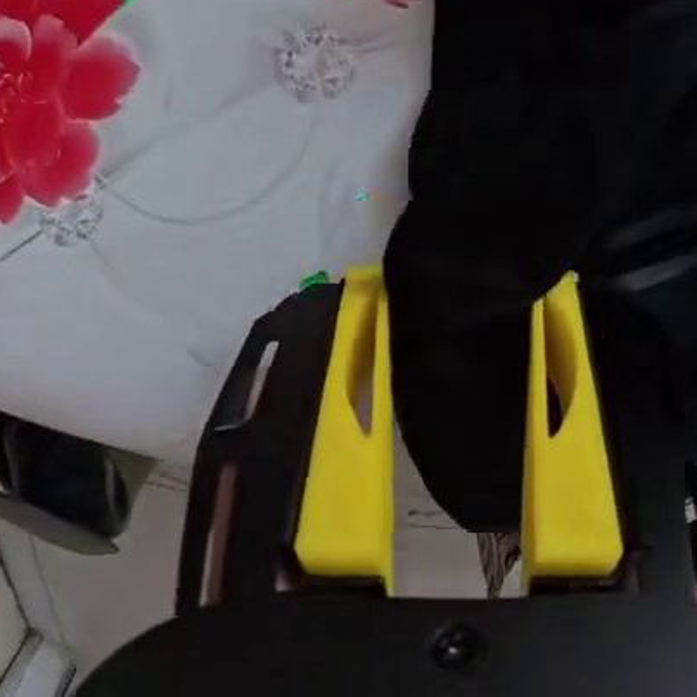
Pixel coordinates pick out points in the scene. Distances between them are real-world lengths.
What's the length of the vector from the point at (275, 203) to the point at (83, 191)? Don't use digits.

eight centimetres

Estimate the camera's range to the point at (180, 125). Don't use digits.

sixteen centimetres

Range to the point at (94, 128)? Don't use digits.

sixteen centimetres

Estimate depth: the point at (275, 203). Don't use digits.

seventeen centimetres

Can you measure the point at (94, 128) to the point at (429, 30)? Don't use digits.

thirteen centimetres

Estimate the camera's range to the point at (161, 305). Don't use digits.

eighteen centimetres

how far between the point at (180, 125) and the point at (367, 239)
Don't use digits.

eight centimetres

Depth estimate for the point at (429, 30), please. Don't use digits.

fifteen centimetres

